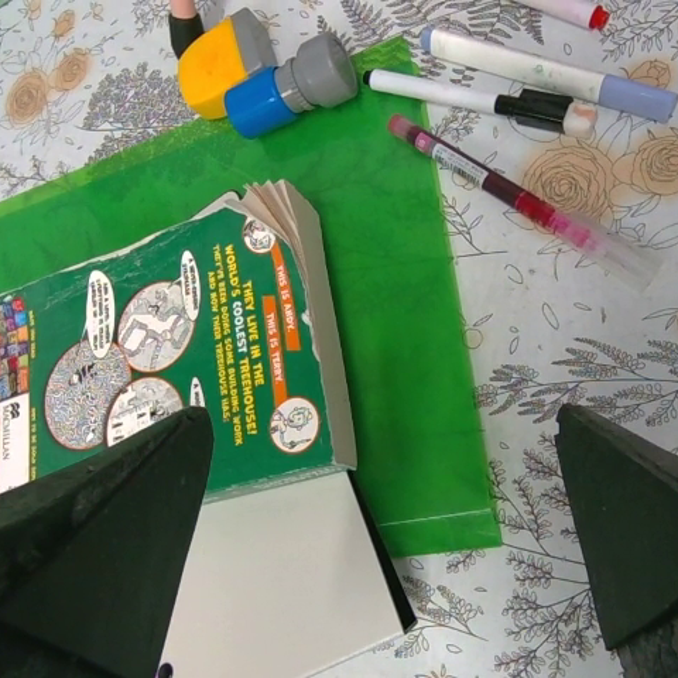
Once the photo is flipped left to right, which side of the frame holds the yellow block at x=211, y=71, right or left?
right
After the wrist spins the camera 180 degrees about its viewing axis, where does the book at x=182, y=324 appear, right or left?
right
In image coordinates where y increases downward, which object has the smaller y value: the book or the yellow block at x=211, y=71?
the yellow block
